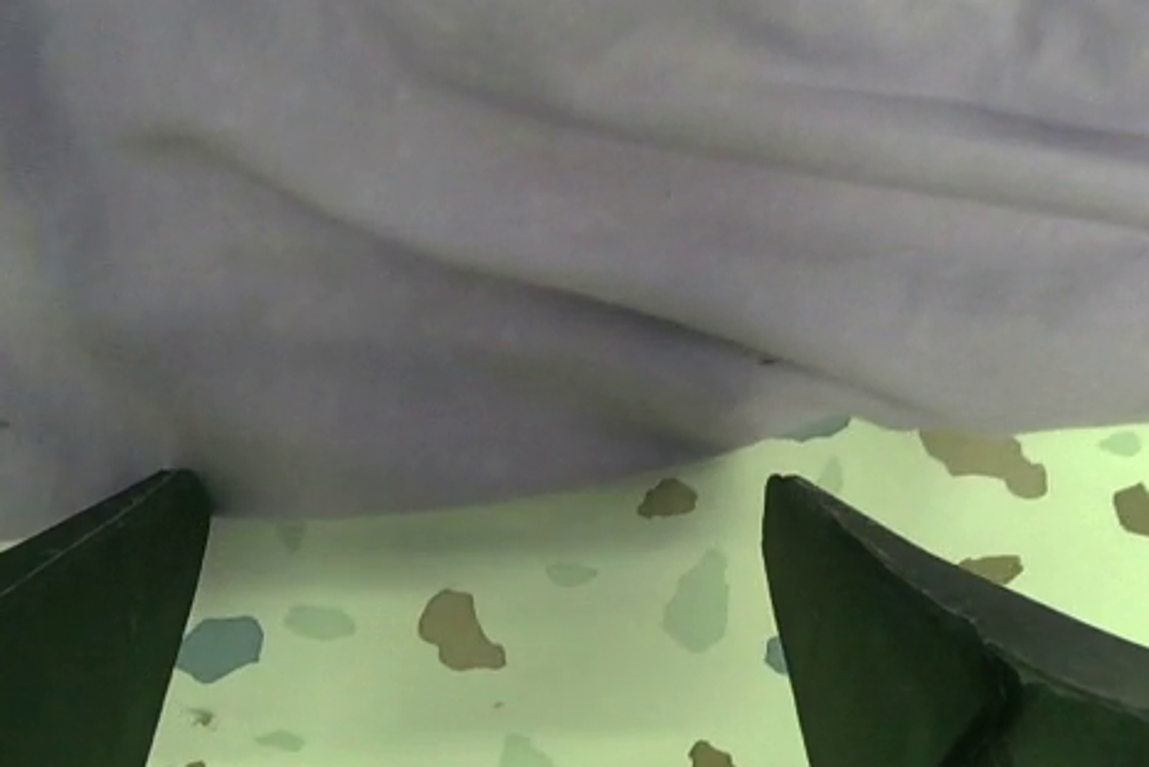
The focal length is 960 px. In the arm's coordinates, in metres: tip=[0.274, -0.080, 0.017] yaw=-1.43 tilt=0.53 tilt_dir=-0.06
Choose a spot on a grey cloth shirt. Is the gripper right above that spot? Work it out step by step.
Grey cloth shirt: pixel (339, 124)
Going straight down, the gripper lands at: (476, 469)
Offset right in the picture ≈ -0.018 m
Offset up in the picture ≈ 0.055 m
Picture right, in the arm's axes = (cos(yaw), sin(yaw)) = (cos(-1.43), sin(-1.43)) = (0.140, -0.990)
Picture up, in the arm's axes = (-sin(yaw), cos(yaw)) = (0.990, 0.140)
Move = offset right × picture right + offset up × picture up = -0.018 × (0.140, -0.990) + 0.055 × (0.990, 0.140) = (0.052, 0.026) m
New position = tip + move = (0.274, -0.080) + (0.052, 0.026) = (0.326, -0.054) m
Length of the move = √(0.052² + 0.026²) = 0.058 m
Lined up (within 0.02 m)? 0.058 ≥ 0.02, so no
